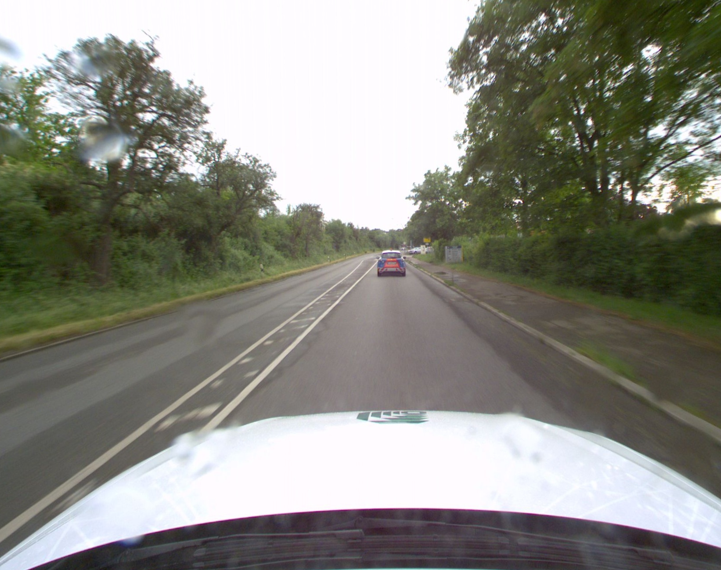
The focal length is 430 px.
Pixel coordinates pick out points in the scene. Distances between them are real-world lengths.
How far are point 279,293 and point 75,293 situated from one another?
6442 millimetres

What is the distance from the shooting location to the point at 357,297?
45.6 ft

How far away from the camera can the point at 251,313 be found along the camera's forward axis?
11.7m

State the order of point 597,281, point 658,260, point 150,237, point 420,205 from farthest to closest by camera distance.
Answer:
point 420,205 → point 150,237 → point 597,281 → point 658,260

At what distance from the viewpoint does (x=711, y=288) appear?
25.4ft

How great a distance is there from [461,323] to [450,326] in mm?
490

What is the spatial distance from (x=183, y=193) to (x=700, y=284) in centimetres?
1921

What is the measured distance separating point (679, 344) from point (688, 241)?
140 inches

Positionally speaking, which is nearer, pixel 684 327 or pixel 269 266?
pixel 684 327

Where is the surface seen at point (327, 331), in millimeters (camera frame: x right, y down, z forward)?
(-603, 840, 8170)

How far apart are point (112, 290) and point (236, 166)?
11.8 meters

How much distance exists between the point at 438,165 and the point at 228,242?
23.9 m

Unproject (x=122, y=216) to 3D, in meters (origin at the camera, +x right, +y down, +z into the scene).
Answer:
(-11.45, -3.35, 21.15)

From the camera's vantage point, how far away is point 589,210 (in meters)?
11.9

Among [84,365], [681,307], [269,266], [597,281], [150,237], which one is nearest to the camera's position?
[84,365]

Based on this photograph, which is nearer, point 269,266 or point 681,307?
point 681,307

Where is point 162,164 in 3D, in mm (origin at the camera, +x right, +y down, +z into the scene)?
(-7796, -4739, 17065)

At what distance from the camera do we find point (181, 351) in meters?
7.24

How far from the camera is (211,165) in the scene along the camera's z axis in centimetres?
2690

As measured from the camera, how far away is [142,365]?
640cm

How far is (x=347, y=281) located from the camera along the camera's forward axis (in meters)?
21.6

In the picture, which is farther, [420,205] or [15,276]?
[420,205]

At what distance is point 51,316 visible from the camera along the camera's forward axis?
10900mm
